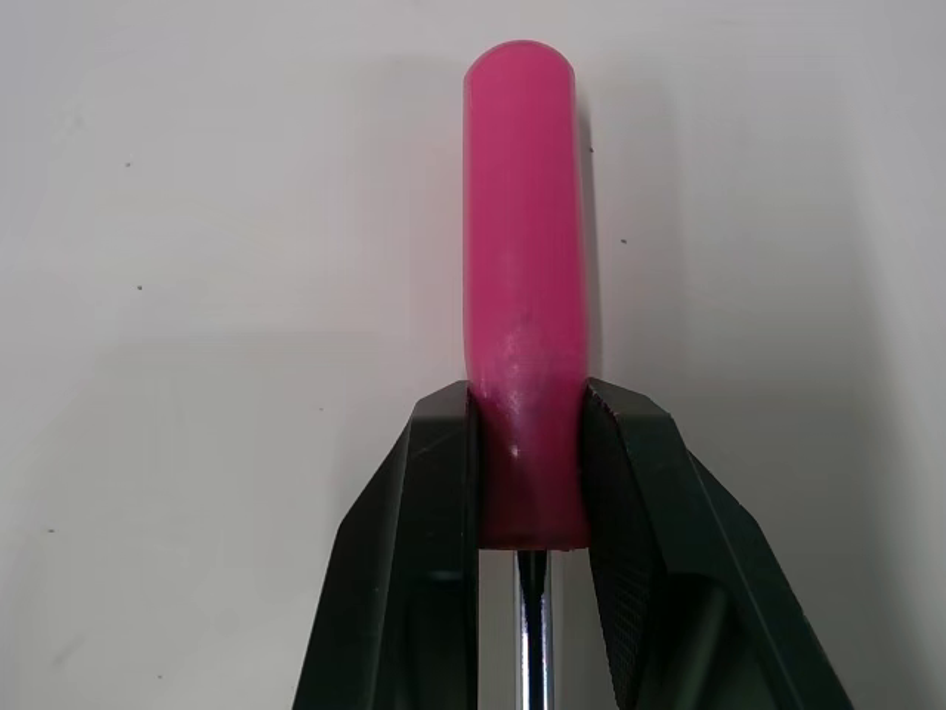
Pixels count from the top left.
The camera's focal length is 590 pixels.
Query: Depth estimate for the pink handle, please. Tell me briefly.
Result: Seen from the camera, the pink handle lies at a depth of 9.2 centimetres.
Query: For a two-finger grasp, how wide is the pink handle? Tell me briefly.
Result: The real-world width of the pink handle is close to 1.9 centimetres.
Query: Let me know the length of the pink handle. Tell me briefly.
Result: The length of the pink handle is about 8.3 centimetres.
